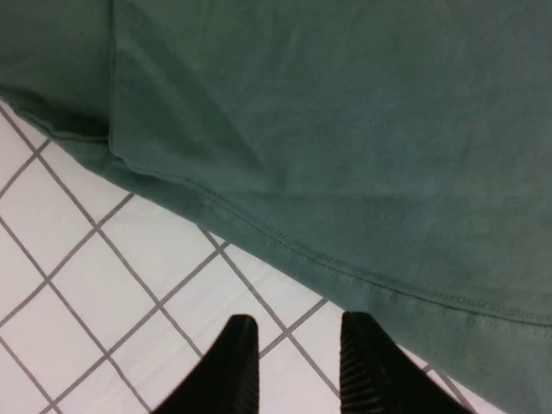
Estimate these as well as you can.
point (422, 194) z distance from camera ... 0.224m
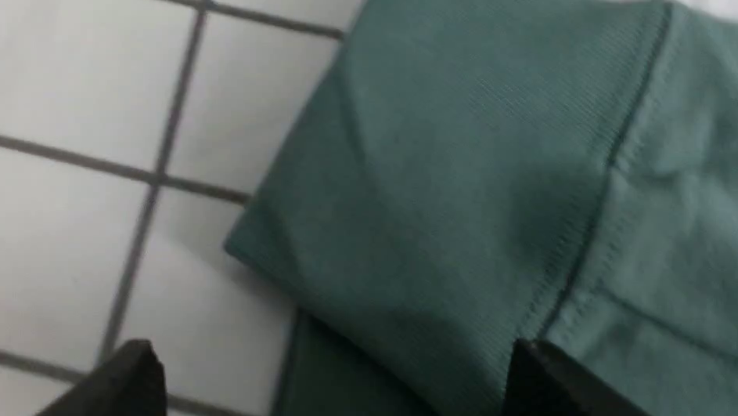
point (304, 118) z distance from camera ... 0.143m
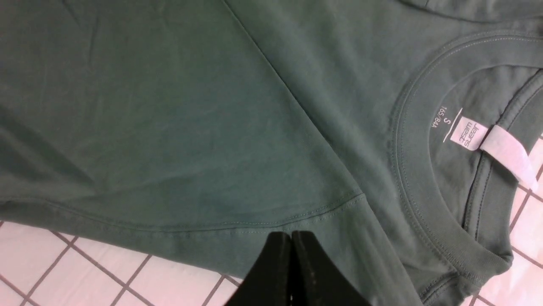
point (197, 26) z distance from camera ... 0.299m
